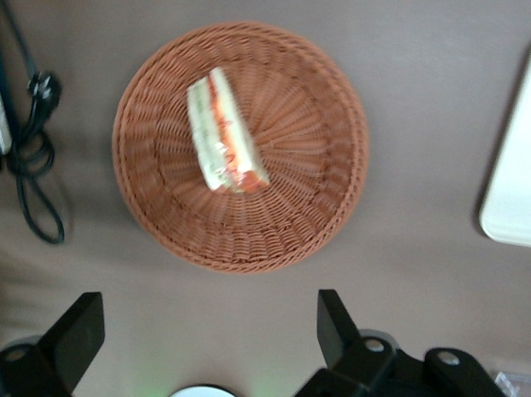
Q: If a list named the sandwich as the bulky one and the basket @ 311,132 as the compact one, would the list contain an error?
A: yes
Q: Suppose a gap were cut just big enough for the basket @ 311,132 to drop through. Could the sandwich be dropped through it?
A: yes
